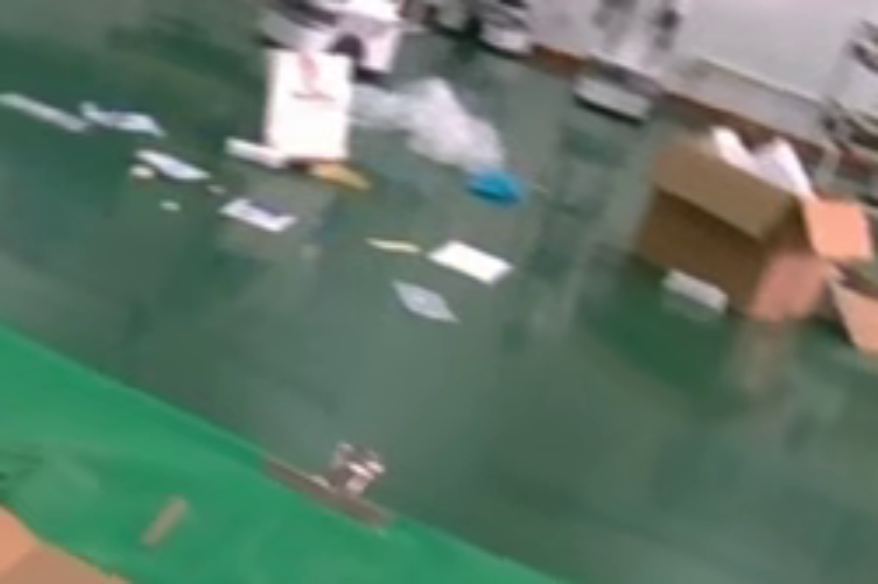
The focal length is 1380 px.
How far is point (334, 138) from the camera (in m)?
3.990
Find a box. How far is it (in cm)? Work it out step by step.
Pixel: (722, 225)
Opposite edges: (651, 201), (833, 273)
Apparent size = sqrt((833 - 651)^2 + (273 - 201)^2) = 196 px
Physical size: about 57.4 cm
Depth = focal length * physical size / apparent size = 1380 * 57.4 / 196 = 404.1 cm
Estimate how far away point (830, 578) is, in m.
2.810
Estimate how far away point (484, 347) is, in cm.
336.8
